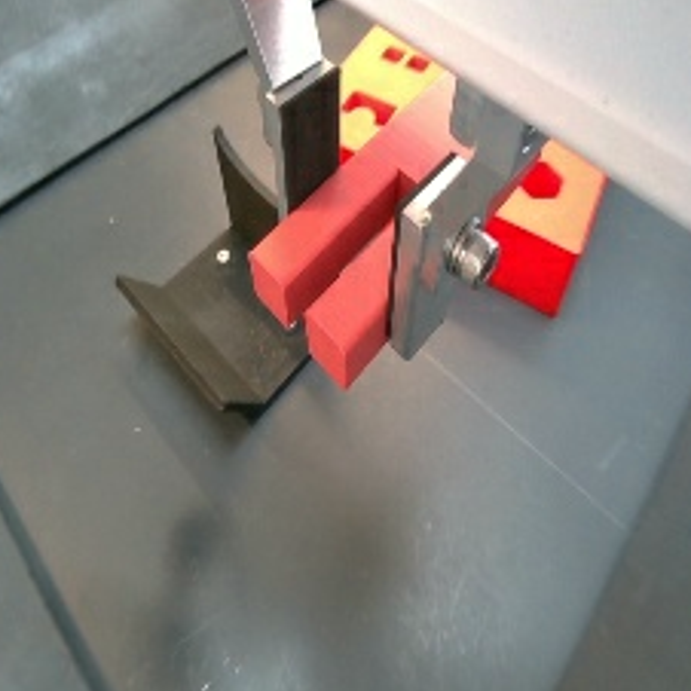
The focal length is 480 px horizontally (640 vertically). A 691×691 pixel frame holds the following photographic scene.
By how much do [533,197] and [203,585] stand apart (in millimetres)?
297

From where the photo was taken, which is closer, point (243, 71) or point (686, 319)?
point (686, 319)

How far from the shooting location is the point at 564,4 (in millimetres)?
63

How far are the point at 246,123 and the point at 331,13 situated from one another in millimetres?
188

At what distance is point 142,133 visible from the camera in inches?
18.53

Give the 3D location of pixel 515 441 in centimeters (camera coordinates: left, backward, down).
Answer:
(-10.9, -30.6, 4.7)

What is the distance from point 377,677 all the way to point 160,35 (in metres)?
0.49

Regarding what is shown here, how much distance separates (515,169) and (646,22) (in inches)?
1.68

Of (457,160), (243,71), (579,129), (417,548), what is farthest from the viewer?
(243,71)

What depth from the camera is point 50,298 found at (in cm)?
37.1

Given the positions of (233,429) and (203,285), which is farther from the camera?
(203,285)

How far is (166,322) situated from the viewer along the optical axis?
318 mm

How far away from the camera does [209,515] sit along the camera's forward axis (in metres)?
0.29

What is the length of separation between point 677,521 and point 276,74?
269 millimetres

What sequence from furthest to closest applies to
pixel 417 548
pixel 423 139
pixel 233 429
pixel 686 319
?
1. pixel 686 319
2. pixel 233 429
3. pixel 417 548
4. pixel 423 139

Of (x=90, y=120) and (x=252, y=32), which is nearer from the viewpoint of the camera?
(x=252, y=32)

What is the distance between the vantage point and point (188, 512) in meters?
0.29

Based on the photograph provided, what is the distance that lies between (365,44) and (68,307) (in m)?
0.31

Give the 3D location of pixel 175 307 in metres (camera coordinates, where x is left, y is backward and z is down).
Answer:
(0.126, -0.352, -0.021)

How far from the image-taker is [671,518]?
0.855 feet

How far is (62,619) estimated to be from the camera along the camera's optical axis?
258mm

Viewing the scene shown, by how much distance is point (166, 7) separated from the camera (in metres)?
0.49

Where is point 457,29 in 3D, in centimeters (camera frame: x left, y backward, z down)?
(-1.7, -7.5, -3.7)
